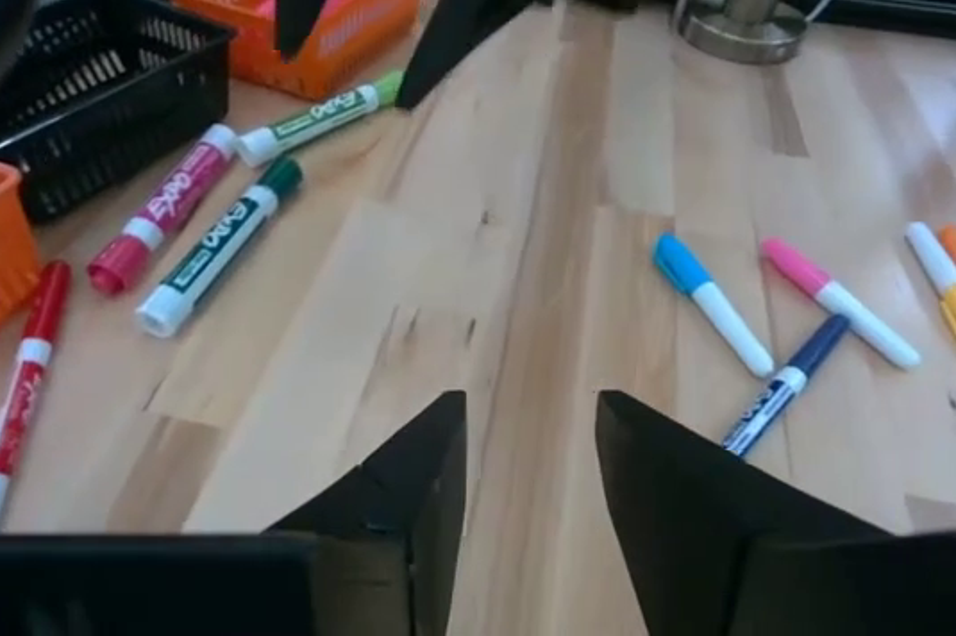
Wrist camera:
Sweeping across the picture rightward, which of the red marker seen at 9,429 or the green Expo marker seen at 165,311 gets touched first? The red marker.
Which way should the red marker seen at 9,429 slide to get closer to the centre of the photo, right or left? Right.
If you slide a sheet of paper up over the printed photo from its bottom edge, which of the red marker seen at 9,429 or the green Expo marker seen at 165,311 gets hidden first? The red marker.
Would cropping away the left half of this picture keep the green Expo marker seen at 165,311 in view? No.
